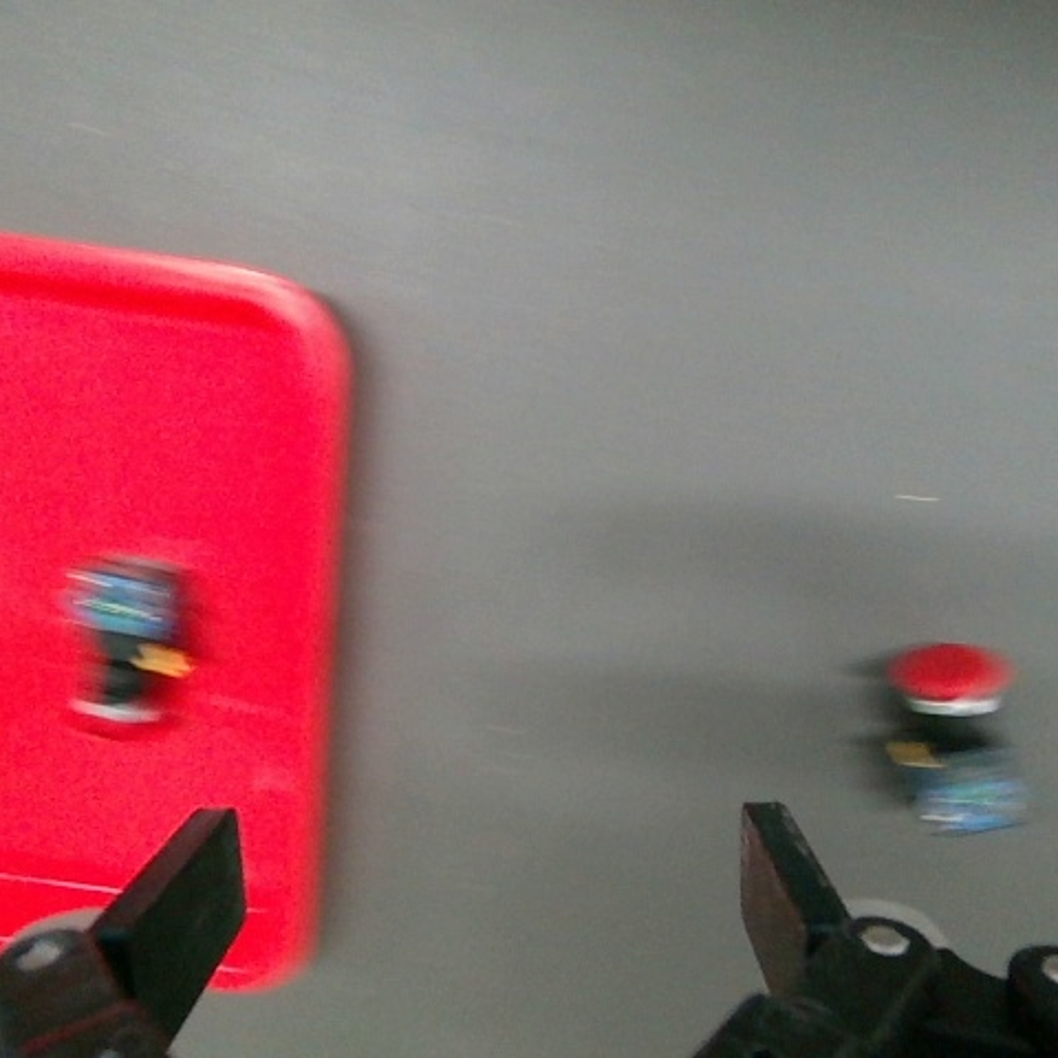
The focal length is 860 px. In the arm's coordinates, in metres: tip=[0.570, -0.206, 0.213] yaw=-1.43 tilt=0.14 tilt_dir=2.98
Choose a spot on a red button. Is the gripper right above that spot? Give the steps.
Red button: at (942, 671)
Where the gripper would land: (545, 570)
Offset right in the image ≈ 0.170 m
Offset up in the image ≈ -0.042 m
Image right, in the arm's axes = (cos(yaw), sin(yaw)) = (cos(-1.43), sin(-1.43)) = (0.140, -0.990)
Image up, in the arm's axes = (-sin(yaw), cos(yaw)) = (0.990, 0.140)
Move = offset right * image right + offset up * image up = 0.170 * (0.140, -0.990) + (-0.042) * (0.990, 0.140) = (-0.018, -0.174) m
Goal = tip + move = (0.570, -0.206) + (-0.018, -0.174) = (0.552, -0.380) m
Length of the move = sqrt((-0.018)^2 + (-0.174)^2) = 0.175 m
Lined up (within 0.02 m)? 0.175 >= 0.02, so no
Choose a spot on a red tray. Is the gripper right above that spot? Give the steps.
Red tray: at (54, 406)
Where the gripper would land: (545, 570)
Offset right in the image ≈ -0.210 m
Offset up in the image ≈ 0.077 m
Image right, in the arm's axes = (cos(yaw), sin(yaw)) = (cos(-1.43), sin(-1.43)) = (0.140, -0.990)
Image up, in the arm's axes = (-sin(yaw), cos(yaw)) = (0.990, 0.140)
Move = offset right * image right + offset up * image up = -0.210 * (0.140, -0.990) + 0.077 * (0.990, 0.140) = (0.047, 0.219) m
Goal = tip + move = (0.570, -0.206) + (0.047, 0.219) = (0.617, 0.013) m
Length of the move = sqrt(0.047^2 + 0.219^2) = 0.224 m
Lined up (within 0.02 m)? 0.224 >= 0.02, so no
